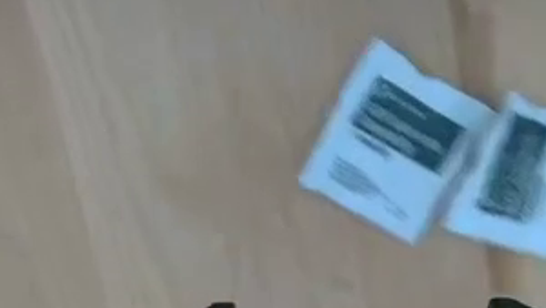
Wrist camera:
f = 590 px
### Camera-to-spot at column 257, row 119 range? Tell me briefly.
Approximately 205 mm.

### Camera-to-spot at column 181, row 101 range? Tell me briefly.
Approximately 205 mm.

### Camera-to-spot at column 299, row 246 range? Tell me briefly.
Approximately 209 mm.

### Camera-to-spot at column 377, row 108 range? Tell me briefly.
Approximately 203 mm.

